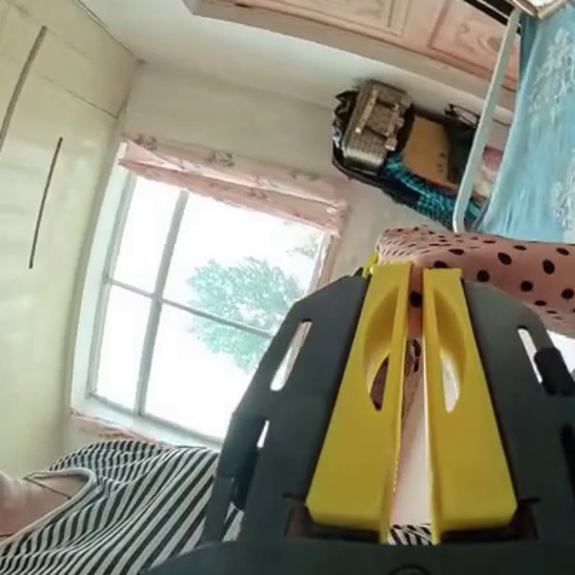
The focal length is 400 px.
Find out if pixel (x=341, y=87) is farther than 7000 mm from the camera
no

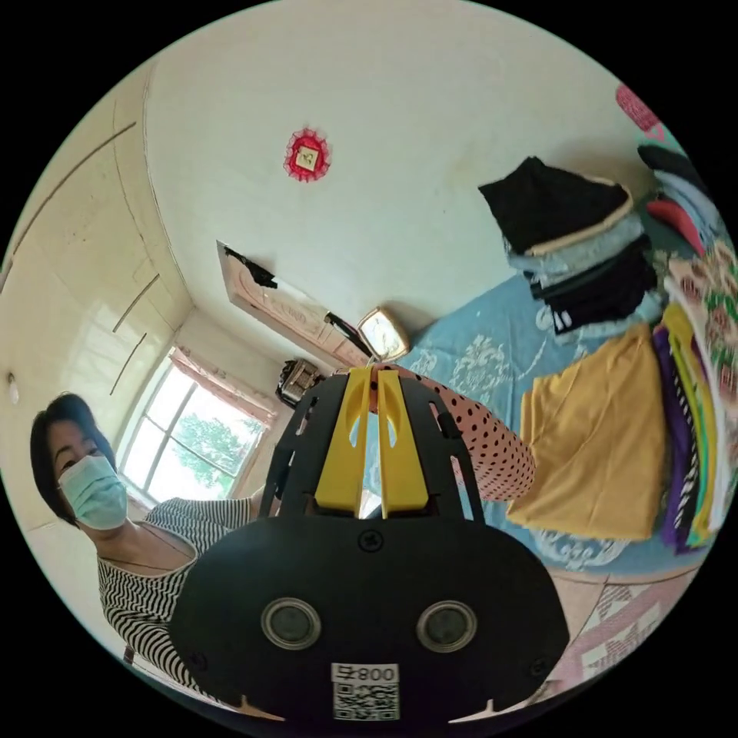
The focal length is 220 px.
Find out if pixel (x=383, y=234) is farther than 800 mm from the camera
yes

